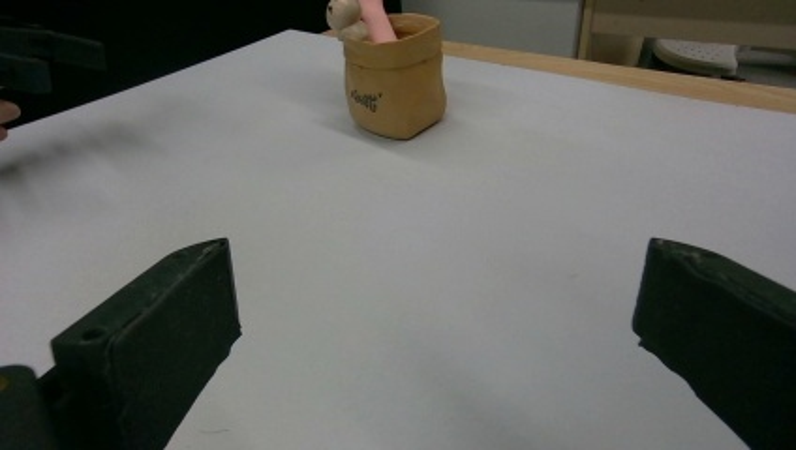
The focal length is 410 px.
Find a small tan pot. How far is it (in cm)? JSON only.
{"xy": [393, 70], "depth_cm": 29.0}
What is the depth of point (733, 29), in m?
1.089
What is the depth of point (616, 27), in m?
1.266
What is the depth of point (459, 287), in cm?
20.5
